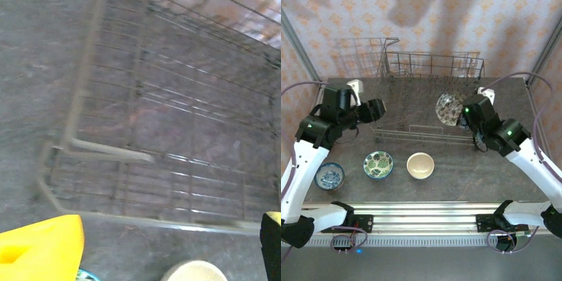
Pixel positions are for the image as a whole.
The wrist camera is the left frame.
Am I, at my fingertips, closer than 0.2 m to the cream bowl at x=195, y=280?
No

